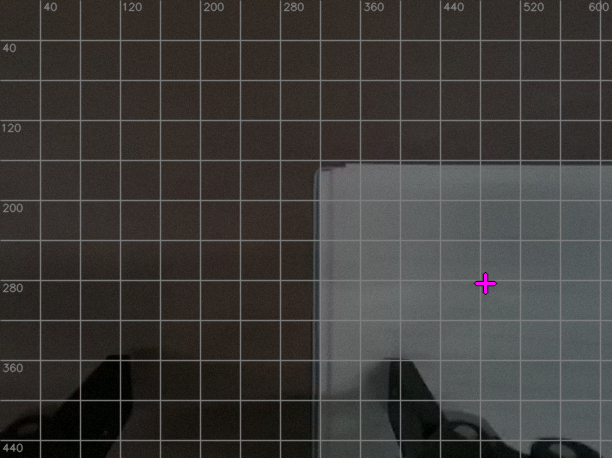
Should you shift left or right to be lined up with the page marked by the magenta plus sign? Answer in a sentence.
In this image, the page marked by the magenta plus sign sits on the gripper's right.

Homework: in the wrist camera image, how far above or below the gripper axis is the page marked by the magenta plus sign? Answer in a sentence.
According to the wrist camera, the page marked by the magenta plus sign sits relative to the claw's center line at 3.1 centimetres up.

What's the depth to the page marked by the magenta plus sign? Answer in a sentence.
The distance between the lens and the page marked by the magenta plus sign is 14.6 centimetres.

